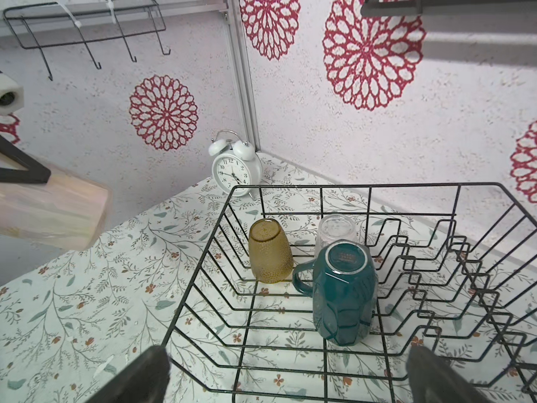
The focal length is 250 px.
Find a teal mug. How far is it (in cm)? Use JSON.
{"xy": [345, 282], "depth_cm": 27.2}
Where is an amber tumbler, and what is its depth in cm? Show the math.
Pixel: (270, 252)
Endpoints: (264, 218), (275, 282)
Apparent size = sqrt((275 - 264)^2 + (282 - 218)^2) = 65 px
Physical size ≈ 10.0 cm
Distance from the camera = focal length * physical size / apparent size = 250 * 10.0 / 65 = 38.5 cm
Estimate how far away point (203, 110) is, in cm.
70.5
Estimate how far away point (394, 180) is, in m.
0.57
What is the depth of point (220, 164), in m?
0.59
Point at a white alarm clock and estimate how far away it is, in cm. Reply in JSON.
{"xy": [236, 163], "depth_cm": 57.6}
